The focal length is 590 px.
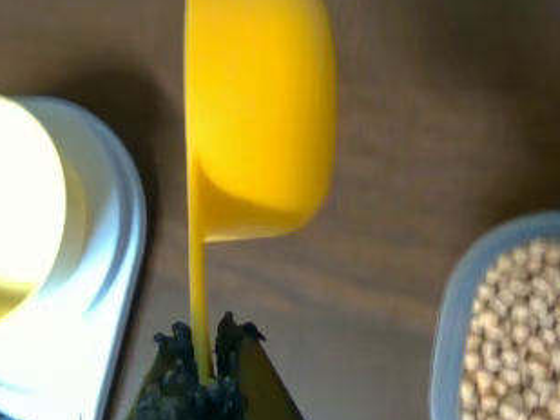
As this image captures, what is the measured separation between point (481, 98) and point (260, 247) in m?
0.140

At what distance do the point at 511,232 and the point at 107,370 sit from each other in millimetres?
206

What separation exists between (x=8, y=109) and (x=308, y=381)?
7.98 inches

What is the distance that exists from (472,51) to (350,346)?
0.169 m

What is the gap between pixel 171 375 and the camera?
0.084 metres

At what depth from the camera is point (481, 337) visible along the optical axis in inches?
9.37

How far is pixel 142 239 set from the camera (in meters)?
0.320

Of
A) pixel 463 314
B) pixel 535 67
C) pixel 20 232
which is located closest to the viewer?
pixel 463 314

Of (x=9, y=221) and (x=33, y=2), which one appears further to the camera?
(x=33, y=2)

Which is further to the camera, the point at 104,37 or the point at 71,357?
the point at 104,37

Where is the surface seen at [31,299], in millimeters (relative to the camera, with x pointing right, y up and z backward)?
(-109, -40, -249)

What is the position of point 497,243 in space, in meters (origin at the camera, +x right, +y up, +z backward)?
(0.082, -0.012, -0.242)

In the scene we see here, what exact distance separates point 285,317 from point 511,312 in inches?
4.58

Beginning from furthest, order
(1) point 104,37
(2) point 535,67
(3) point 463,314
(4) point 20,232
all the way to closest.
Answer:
(1) point 104,37
(2) point 535,67
(4) point 20,232
(3) point 463,314

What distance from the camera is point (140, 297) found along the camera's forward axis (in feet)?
1.080

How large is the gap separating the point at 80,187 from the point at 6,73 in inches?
5.65

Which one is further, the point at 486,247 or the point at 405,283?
the point at 405,283

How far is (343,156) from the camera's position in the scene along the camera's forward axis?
32.8 cm

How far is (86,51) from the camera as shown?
1.176 feet

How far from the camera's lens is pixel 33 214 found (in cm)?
29.8

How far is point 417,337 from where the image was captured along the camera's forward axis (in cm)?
30.9

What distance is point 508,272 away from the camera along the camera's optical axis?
0.794 ft

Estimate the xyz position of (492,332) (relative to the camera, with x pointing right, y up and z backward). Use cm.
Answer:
(7.8, -4.5, -23.8)
